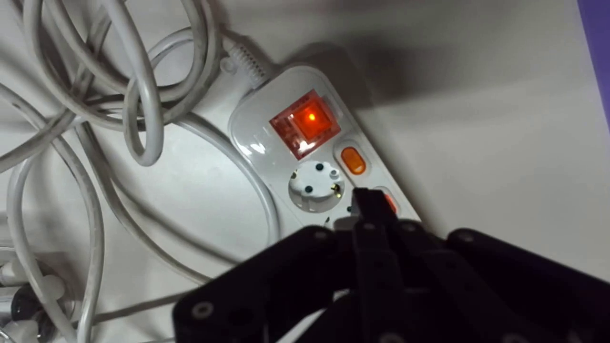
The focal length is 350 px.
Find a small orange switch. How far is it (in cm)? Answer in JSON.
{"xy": [352, 158], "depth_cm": 23.6}
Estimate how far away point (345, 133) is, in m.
0.230
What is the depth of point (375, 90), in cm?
25.8
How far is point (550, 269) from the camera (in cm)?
10.3
